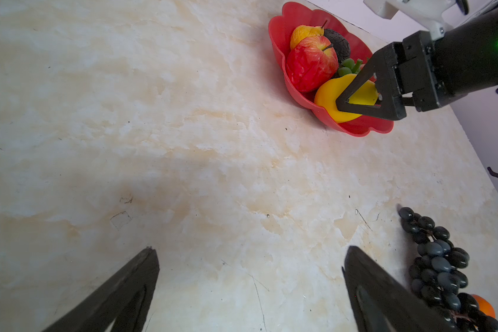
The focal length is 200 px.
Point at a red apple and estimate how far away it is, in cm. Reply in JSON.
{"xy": [311, 66], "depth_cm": 27.9}
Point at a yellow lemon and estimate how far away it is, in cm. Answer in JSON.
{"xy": [331, 90], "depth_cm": 27.0}
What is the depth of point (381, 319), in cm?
7.8
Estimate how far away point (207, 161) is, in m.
0.22
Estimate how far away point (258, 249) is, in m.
0.20
